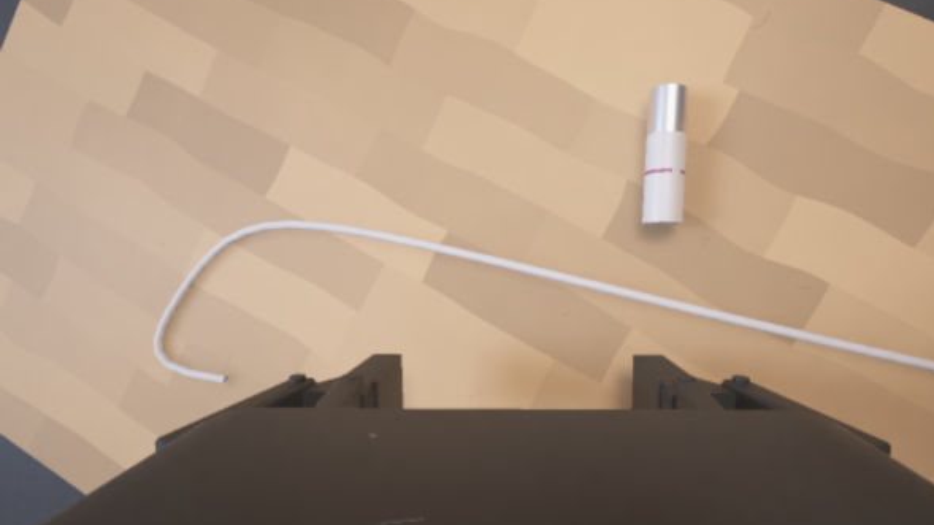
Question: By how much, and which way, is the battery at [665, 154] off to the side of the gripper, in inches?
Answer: right by 2.1

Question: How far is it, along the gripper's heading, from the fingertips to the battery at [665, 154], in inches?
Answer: 0.4

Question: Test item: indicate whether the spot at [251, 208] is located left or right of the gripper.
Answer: left

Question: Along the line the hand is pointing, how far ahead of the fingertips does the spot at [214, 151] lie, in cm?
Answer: 5.4

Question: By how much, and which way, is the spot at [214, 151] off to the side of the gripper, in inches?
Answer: left by 5.5

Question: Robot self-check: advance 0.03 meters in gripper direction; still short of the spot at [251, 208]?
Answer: Yes

